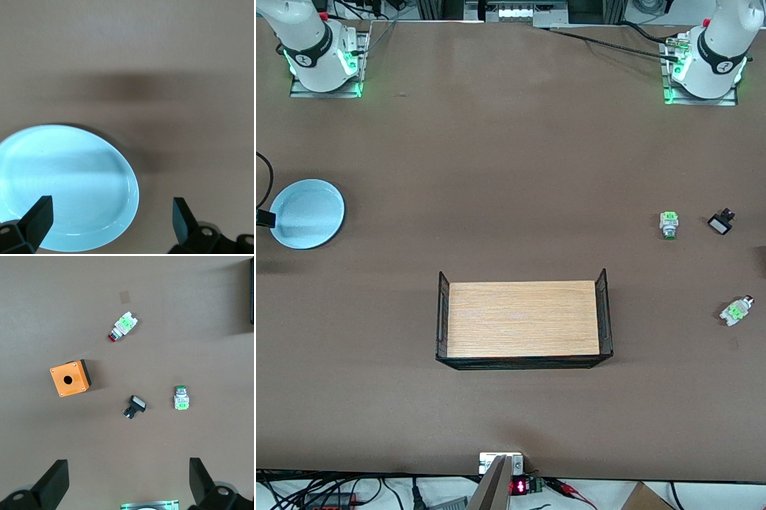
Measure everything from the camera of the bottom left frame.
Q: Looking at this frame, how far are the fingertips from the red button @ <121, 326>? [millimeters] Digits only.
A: 411
